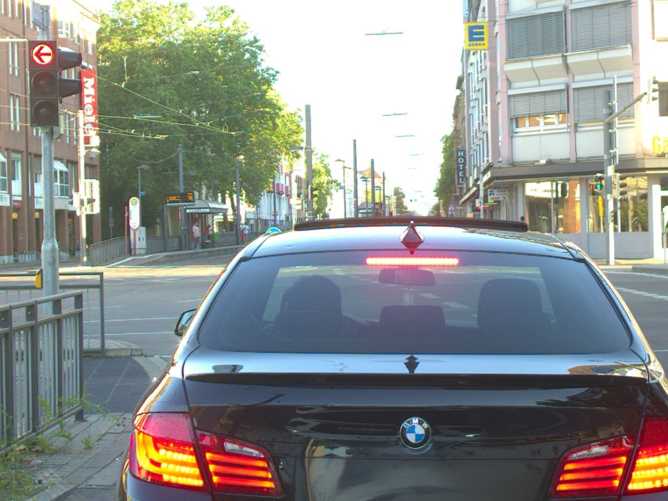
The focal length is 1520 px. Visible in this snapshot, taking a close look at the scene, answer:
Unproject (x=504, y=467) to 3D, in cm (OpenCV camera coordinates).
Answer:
(44, 55, 392)

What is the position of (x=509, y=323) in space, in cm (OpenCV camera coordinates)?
(47, 19, 405)

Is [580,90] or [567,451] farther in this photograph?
[580,90]

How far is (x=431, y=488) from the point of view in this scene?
13.0 ft

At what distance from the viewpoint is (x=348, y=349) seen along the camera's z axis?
13.3 ft

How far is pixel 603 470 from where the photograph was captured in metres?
3.99

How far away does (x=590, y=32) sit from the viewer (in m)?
58.7

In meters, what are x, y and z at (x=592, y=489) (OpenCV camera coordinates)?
(0.67, 0.62, 3.97)

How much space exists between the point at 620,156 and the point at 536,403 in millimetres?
51437

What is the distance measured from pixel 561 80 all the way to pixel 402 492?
5710 centimetres

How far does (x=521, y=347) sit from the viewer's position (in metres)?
4.02

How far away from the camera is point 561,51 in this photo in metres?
59.9

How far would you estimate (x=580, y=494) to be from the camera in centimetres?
396

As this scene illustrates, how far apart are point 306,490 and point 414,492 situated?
278 millimetres

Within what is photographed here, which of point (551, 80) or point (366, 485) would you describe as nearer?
point (366, 485)

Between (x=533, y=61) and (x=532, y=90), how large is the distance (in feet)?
3.99

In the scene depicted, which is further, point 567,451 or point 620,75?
point 620,75

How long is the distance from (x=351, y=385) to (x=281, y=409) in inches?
8.0

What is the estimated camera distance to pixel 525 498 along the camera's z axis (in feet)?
12.5

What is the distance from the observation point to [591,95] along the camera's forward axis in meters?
58.7

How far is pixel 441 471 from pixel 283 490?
0.41 m
